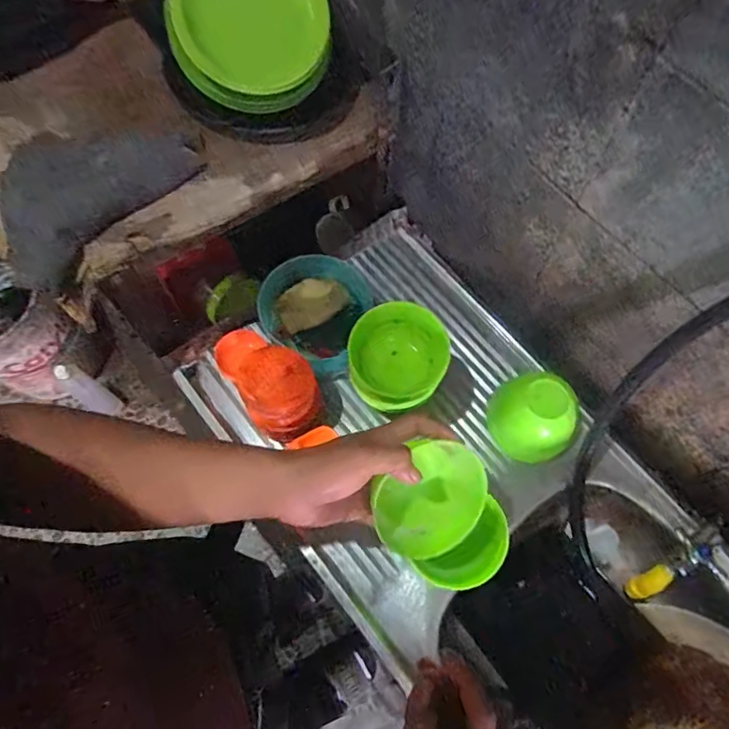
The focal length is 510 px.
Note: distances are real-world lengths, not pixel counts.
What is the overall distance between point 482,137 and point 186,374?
469 millimetres

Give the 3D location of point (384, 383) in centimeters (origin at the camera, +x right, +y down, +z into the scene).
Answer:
(2.5, 2.5, 62.8)

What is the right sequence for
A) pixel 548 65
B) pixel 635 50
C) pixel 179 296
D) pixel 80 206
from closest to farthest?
pixel 635 50 → pixel 548 65 → pixel 80 206 → pixel 179 296

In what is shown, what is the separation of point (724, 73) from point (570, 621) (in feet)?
2.096

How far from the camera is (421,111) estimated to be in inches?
24.18

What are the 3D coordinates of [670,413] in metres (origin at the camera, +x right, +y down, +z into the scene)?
(0.341, 0.055, 0.547)

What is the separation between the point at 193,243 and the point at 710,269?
0.508 metres

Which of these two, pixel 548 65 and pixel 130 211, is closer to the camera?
pixel 548 65

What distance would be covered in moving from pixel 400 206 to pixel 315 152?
0.185m

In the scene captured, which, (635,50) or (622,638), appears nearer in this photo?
(635,50)

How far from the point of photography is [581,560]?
68.6 cm

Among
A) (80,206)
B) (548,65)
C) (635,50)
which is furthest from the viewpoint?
(80,206)

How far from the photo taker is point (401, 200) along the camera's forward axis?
0.752 metres

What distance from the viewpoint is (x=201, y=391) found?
68.9 centimetres

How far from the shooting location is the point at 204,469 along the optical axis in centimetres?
40.2

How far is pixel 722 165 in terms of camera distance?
0.372m

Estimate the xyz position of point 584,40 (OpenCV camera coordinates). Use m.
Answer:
(0.173, -0.253, 0.406)

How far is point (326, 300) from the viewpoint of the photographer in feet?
2.346

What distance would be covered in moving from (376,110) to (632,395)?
0.451 meters

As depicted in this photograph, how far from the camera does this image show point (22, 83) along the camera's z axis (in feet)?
1.985

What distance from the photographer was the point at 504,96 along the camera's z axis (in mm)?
504

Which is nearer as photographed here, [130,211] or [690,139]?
[690,139]

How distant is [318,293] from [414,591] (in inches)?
16.05
